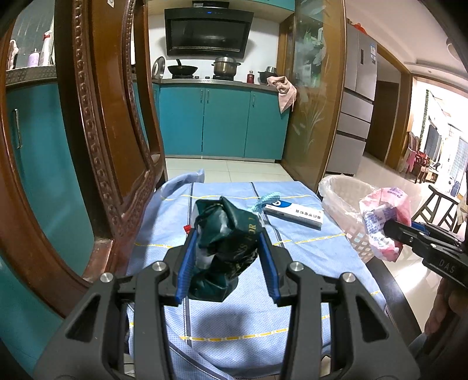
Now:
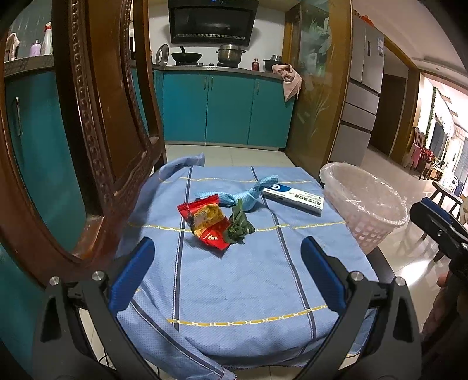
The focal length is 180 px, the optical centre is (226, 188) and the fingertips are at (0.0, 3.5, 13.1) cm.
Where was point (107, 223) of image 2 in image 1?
[116, 246]
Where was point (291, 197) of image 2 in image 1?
[292, 212]
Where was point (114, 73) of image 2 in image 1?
[116, 87]
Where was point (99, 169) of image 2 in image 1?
[106, 192]
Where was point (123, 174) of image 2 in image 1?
[129, 194]
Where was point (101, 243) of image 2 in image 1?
[112, 266]
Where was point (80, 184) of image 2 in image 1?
[87, 205]
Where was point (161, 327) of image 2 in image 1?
[174, 344]
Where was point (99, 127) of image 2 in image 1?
[104, 148]
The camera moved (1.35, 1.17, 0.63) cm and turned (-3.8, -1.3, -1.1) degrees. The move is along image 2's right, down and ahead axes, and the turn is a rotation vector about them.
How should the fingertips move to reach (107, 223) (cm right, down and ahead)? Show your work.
Same point in image 1: (116, 246)
Lens distortion: too large to triangulate
Depth by eye ≈ 16.3 cm
Right of the camera ≈ -13.0 cm
Down from the camera ≈ 3.9 cm
From the fingertips = (right, down, depth) - fingertips = (-13.0, 3.9, 16.3) - (0.0, 3.5, 13.1) = (-13.0, 0.4, 3.2) cm
If I closed now, would that point be between the fingertips? no
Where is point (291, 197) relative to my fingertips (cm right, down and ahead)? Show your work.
Same point in image 1: (292, 212)
Lens distortion: small
With the camera's turn undone = (292, 212) rotated by (3.8, 1.3, 1.1) degrees = (296, 201)
Parallax in x = 296 - 291 = 5 px, too small to triangulate
Depth by eye ≈ 35.1 cm
Right of the camera ≈ 13.2 cm
Down from the camera ≈ 1.9 cm
From the fingertips = (right, down, depth) - fingertips = (13.2, 1.9, 35.1) - (0.0, 3.5, 13.1) = (13.2, -1.6, 22.0) cm
If I closed now, would that point be between the fingertips? no
